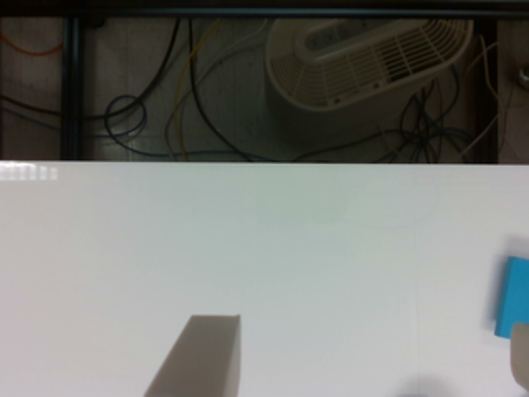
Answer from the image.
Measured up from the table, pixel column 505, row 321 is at 0.015 m.
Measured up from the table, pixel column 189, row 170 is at 0.000 m.
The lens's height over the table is 0.447 m.
